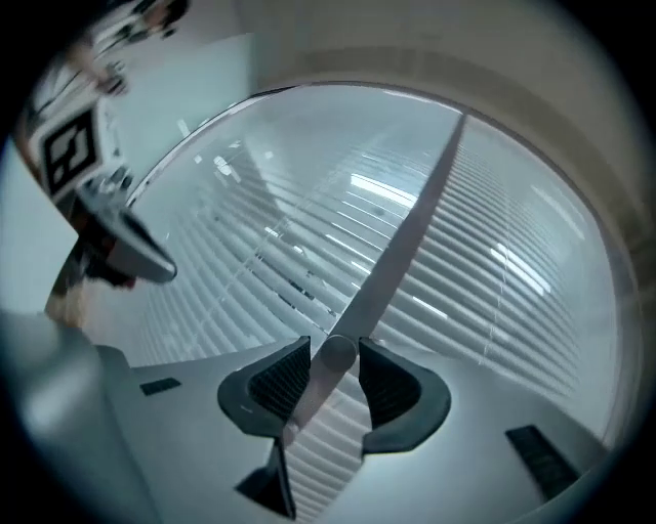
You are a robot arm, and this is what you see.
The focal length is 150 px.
**Question:** I want to know how far the point at <241, 247> is from the camera. Report lengths in inches.
**Answer:** 7.9 inches.

**Question:** Need to know the nearer one: the point at <351, 216> or the knob at <335, 354>.
**Answer:** The knob at <335, 354>.

**Question:** Is the point at <200, 155> more than 40 inches from where the picture was taken? Answer yes or no.
**Answer:** No.

**Question:** What depth does the camera see the point at <250, 199> at, in inches?
**Answer:** 9.4 inches.

